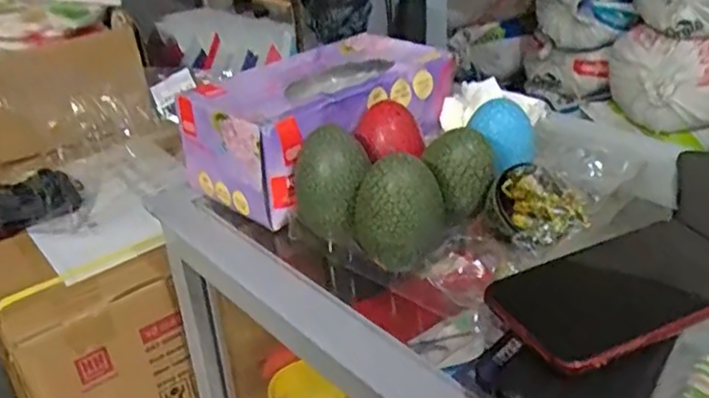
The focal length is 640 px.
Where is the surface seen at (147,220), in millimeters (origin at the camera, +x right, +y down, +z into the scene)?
(-245, 25, 757)

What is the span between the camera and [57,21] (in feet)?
3.495

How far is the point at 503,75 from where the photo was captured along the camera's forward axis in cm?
220.7

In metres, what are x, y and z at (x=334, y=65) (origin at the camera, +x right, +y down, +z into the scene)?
(-0.020, -0.129, 0.617)

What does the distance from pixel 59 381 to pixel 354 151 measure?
1.287 ft

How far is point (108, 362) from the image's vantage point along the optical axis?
2.093 feet

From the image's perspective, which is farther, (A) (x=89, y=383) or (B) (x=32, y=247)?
(B) (x=32, y=247)

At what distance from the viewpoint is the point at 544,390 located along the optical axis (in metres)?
0.312

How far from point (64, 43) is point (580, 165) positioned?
79.9cm

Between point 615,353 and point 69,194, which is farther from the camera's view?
point 69,194

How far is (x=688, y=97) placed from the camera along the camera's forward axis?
5.906 ft

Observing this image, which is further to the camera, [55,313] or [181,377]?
[181,377]

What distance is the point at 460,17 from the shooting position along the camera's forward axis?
2.382 meters

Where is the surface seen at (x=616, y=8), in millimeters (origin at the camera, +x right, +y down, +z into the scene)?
(758, -550, 1843)

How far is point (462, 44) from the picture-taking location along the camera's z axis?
2.227 m

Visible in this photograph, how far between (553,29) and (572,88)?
241mm

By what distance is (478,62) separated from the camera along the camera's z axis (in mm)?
2199

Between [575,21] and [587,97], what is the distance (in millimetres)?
281

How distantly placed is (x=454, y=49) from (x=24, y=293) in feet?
5.883

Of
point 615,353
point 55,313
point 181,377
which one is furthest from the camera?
point 181,377

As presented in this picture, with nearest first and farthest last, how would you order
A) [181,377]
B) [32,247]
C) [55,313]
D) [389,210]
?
1. [389,210]
2. [55,313]
3. [181,377]
4. [32,247]

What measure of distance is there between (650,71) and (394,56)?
142.9 centimetres

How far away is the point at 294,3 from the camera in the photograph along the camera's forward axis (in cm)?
70.9
